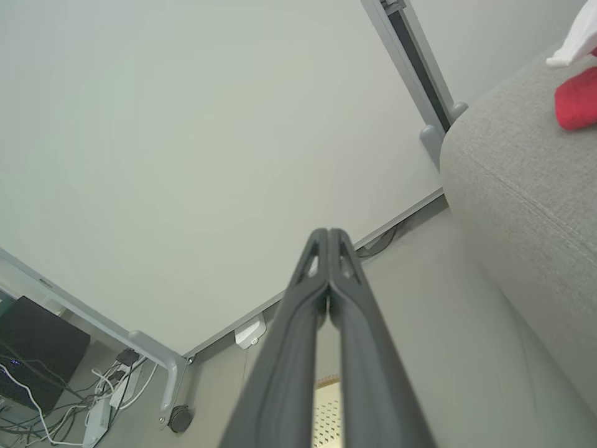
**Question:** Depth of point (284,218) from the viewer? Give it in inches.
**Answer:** Roughly 29.2 inches from the viewpoint.

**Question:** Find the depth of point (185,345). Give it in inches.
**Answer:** That's 37.0 inches.

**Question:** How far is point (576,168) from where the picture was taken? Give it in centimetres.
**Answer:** 20.6 centimetres or so.

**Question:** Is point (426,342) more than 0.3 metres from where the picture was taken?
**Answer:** Yes

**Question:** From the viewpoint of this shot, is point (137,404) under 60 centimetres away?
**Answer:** No

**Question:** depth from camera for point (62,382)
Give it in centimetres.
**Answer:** 157.6 centimetres or so.

